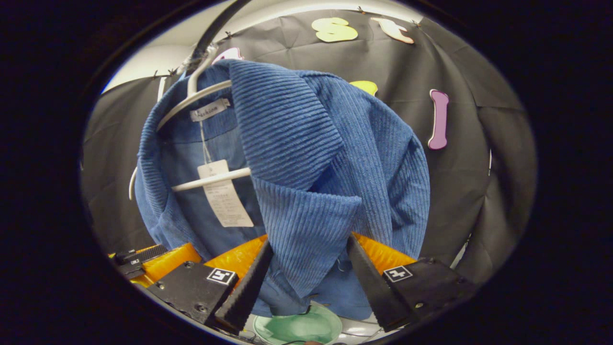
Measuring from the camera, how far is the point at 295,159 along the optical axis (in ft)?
0.312

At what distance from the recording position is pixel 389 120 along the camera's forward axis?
101mm

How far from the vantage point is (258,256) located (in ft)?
0.306

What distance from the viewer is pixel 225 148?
134 millimetres

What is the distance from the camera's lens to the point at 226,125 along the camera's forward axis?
0.127 meters

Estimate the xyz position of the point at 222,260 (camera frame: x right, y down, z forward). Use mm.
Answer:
(-60, 67, 79)

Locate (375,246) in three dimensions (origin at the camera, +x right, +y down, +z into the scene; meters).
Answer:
(0.054, 0.062, 0.101)

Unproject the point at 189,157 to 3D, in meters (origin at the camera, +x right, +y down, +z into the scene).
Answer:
(-0.133, -0.025, 0.132)

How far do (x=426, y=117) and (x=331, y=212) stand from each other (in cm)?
63.0

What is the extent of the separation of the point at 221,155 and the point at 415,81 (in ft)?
2.375

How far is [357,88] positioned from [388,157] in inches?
2.67

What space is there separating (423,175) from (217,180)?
199 millimetres

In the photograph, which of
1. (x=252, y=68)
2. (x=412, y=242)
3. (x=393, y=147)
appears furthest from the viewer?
(x=412, y=242)

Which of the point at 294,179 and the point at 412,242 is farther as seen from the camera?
the point at 412,242

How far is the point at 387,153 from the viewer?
0.110 meters

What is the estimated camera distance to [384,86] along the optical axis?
0.421 m

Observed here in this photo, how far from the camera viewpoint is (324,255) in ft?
0.381

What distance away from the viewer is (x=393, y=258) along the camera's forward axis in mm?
79

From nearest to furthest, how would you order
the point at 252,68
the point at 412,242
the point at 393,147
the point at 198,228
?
1. the point at 252,68
2. the point at 393,147
3. the point at 412,242
4. the point at 198,228

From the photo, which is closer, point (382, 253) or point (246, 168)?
point (382, 253)

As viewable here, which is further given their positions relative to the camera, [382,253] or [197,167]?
[197,167]

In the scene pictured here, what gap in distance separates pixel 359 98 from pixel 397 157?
6.2cm

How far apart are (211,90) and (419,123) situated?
636 millimetres
